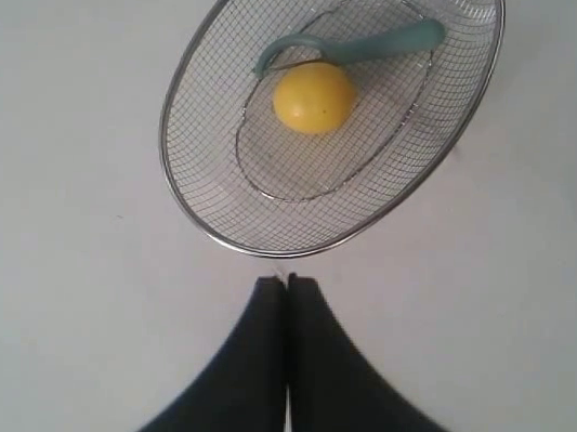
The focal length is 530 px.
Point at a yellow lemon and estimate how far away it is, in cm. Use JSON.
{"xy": [315, 95], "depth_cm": 40.3}
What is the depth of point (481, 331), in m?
0.410
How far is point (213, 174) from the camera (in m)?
0.454
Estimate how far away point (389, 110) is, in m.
0.445
